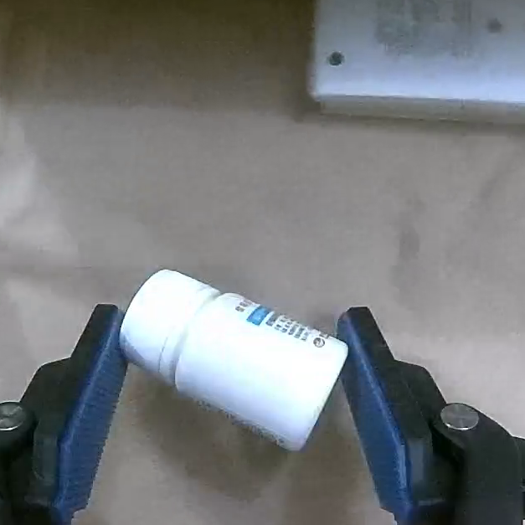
[request] In the camera image, which way should you not move to go from the white remote toward the white bottle located at [239, 357], right or left?
[reply] right
[request] If the photo is cropped starting at the upper edge, would the white bottle located at [239, 357] be removed before the white remote?
[reply] no
[request] If the arm adds an item to the left end of the row formed by the white bottle located at [239, 357] and the white remote, which one does it go next to, the white bottle located at [239, 357] or the white remote?
[reply] the white bottle
